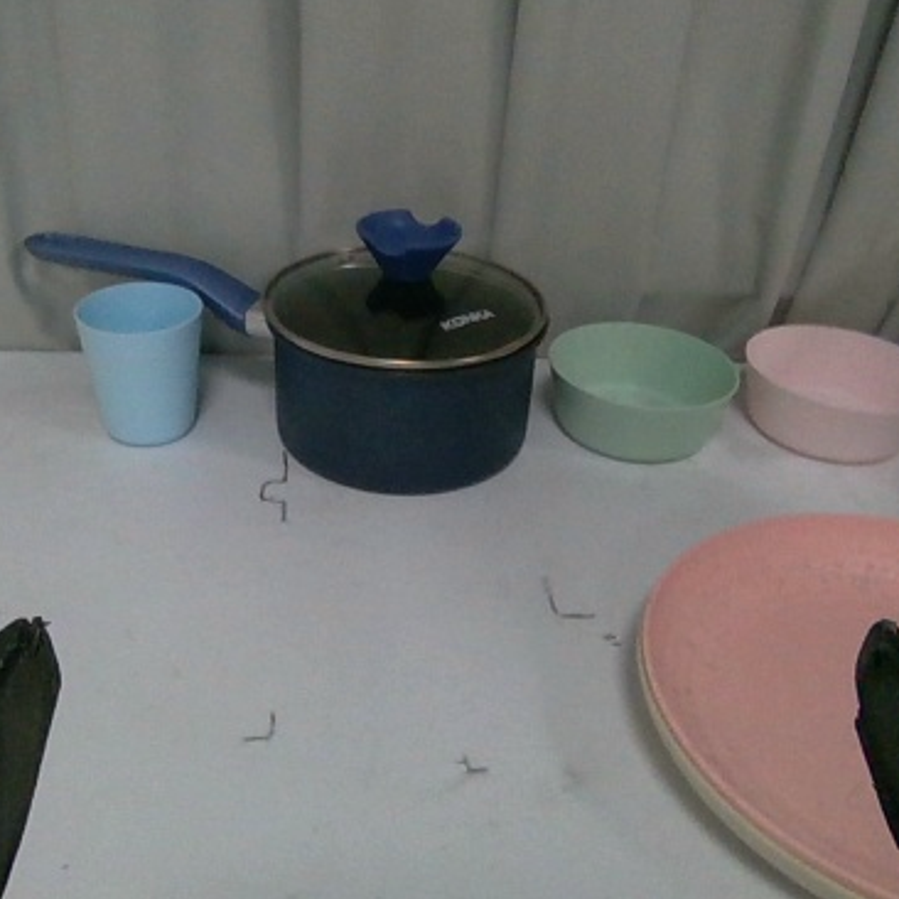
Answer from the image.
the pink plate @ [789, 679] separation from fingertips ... 39.4 cm
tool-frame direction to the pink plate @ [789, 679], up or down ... down
